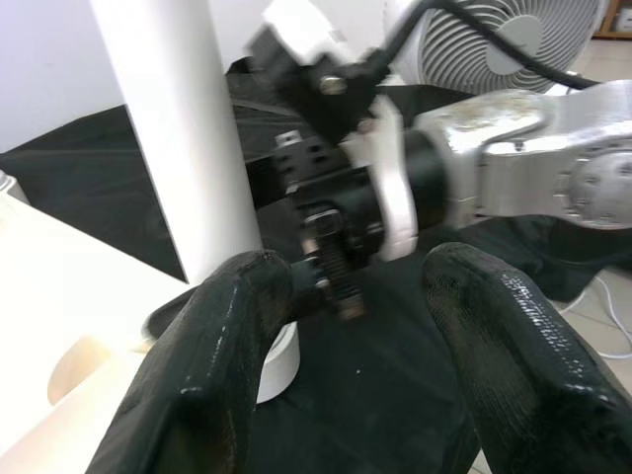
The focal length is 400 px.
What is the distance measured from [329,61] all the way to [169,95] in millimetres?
60

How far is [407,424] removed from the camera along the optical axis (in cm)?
19.4

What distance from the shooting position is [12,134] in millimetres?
523

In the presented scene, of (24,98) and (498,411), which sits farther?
(24,98)

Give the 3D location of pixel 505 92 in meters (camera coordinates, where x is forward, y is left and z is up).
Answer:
(0.200, -0.093, 0.072)

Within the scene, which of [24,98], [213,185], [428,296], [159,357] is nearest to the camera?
[159,357]

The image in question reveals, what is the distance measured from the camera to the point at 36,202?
0.408m

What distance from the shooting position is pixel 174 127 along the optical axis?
153 mm

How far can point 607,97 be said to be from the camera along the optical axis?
0.594ft

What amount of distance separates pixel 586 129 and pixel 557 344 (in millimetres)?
158

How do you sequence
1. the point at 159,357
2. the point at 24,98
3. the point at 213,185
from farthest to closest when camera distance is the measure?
1. the point at 24,98
2. the point at 213,185
3. the point at 159,357

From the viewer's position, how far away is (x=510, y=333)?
6.5 cm

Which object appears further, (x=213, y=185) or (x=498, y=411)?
(x=213, y=185)

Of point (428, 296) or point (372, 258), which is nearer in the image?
point (428, 296)

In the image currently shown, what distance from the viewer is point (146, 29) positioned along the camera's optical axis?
0.137 m

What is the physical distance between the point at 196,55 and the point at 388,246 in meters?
0.104

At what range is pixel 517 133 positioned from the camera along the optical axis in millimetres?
185

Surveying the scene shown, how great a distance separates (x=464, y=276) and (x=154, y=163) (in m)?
0.133

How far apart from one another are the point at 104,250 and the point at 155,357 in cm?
25.9

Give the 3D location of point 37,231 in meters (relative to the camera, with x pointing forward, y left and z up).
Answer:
(0.326, 0.230, 0.005)

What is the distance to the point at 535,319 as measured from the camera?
0.207 feet

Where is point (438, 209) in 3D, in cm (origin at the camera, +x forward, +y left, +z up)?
(19.5, -5.8, 1.3)
